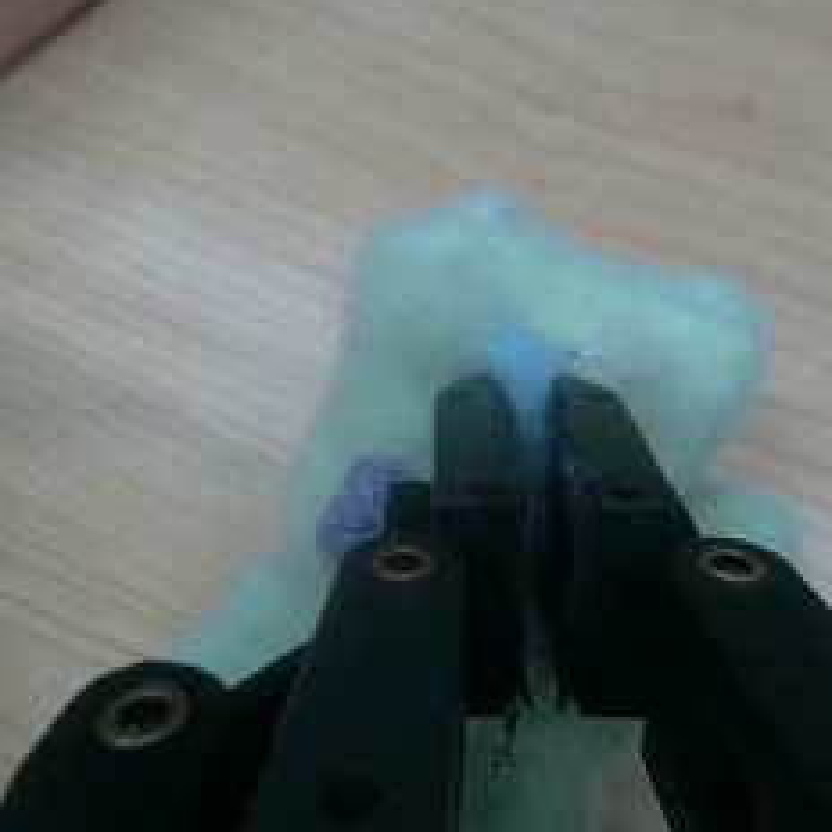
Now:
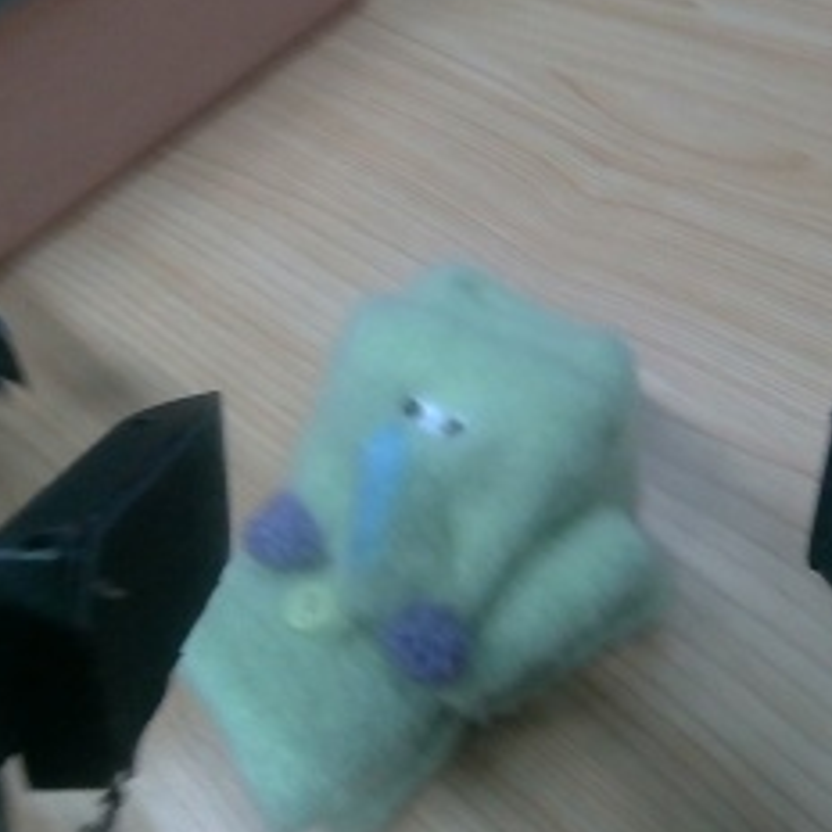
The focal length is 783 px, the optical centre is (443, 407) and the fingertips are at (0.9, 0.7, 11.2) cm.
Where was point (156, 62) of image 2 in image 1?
out of view
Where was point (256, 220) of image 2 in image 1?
[128, 187]
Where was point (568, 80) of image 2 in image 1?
[482, 20]
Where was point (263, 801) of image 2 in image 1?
out of view
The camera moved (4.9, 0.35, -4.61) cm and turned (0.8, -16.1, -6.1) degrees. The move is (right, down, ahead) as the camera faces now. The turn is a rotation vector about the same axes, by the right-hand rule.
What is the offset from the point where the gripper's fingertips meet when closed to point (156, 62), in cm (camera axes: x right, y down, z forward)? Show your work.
Same point in image 1: out of view, so can't triangulate
Estimated depth ≈ 28.1 cm
Right of the camera ≈ -10.4 cm
Down from the camera ≈ -12.5 cm
From the fingertips = (right, down, depth) - fingertips = (-10.4, -12.5, 28.1) - (0.9, 0.7, 11.2) = (-11.3, -13.2, 16.9) cm
Is that point where the fingertips would close? no
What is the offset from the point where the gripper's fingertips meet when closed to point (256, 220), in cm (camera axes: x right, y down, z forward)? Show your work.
Same point in image 1: (128, 187)
Lens distortion: small
With the camera's turn undone = (128, 187) rotated by (-0.8, 16.1, 6.1) degrees = (386, 194)
Disparity in x = 386 - 256 = 130 px
Pixels from centre = 386 - 443 = -57 px
Depth = (focal length × move right - pixels from centre × move ahead) / disparity = (783 × 4.9 - (-57) × (-4.61)) / 130 = (3836.7 - 262.77) / 130 = 3573.93 / 130 = 27.5 cm
Right of the camera = (x - centre x) × depth / focal length = (256 - 443) × 27.5 / 783 = -6.6 cm
Down from the camera = (y - centre y) × depth / focal length = (220 - 407) × 27.5 / 783 = -6.6 cm
From the fingertips = (right, down, depth) - fingertips = (-6.6, -6.6, 27.5) - (0.9, 0.7, 11.2) = (-7.5, -7.3, 16.3) cm
Is that point where the fingertips would close? no
